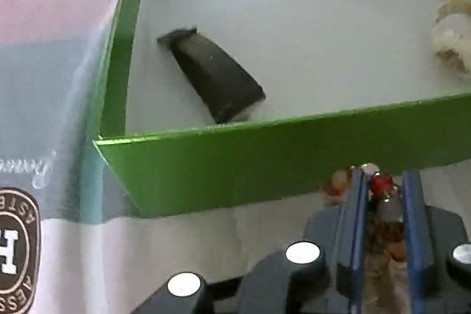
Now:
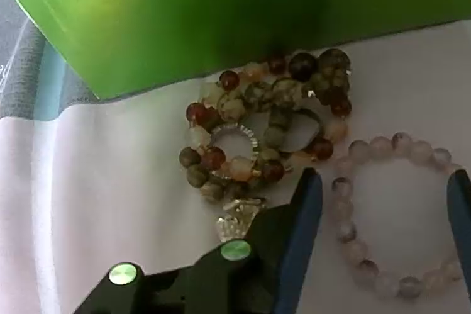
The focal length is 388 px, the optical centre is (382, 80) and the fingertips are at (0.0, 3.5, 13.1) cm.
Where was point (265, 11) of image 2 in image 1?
[279, 173]
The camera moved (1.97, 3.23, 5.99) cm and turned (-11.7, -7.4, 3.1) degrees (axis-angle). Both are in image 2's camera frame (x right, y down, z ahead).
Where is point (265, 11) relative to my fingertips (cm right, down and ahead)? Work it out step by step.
Match in image 1: (279, 173)
Lens distortion: too large to triangulate
Depth: about 12.8 cm
Right of the camera: about -4.0 cm
Down from the camera: about -2.4 cm
From the fingertips = (right, down, depth) - fingertips = (-4.0, -2.4, 12.8) - (0.0, 3.5, 13.1) = (-4.0, -5.9, -0.3) cm
If I closed now, would that point be between the fingertips? no
